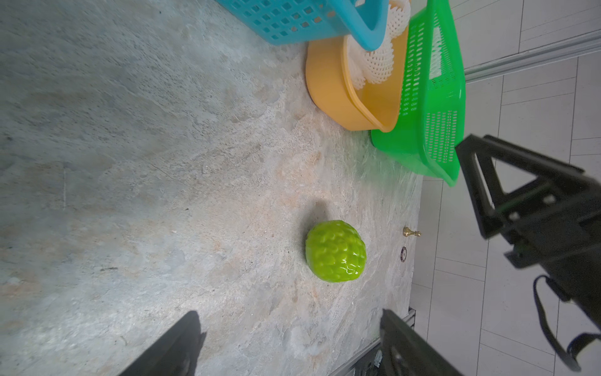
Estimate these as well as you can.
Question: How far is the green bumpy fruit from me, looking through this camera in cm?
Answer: Approximately 23.6 centimeters.

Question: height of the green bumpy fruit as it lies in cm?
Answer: It stands 6.9 centimeters high.

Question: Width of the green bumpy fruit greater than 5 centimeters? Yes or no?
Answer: Yes

